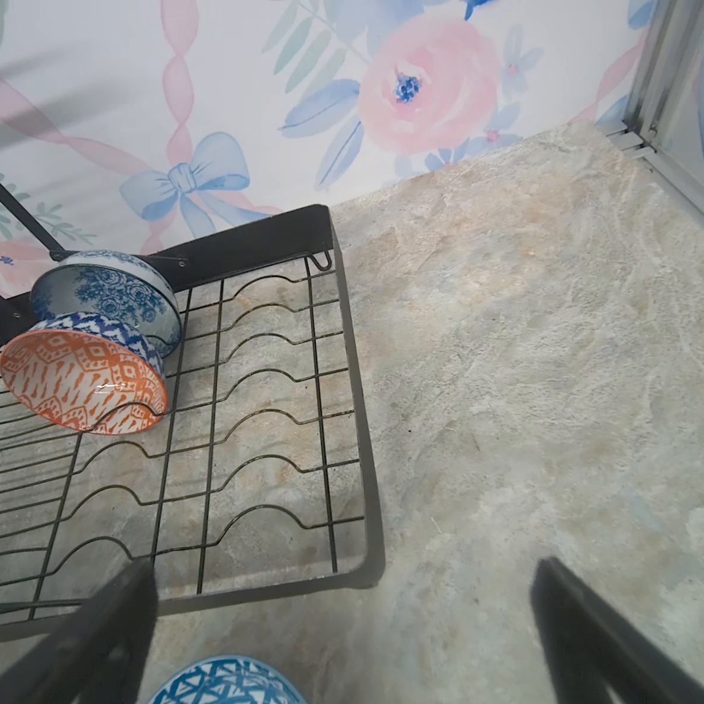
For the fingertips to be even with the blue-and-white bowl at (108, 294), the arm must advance 31.0 centimetres.
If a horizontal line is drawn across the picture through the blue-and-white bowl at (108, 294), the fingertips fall below it.
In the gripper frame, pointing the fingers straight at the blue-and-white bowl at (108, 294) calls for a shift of 22.3 centimetres left and 3.5 centimetres down.
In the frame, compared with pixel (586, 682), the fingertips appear higher.
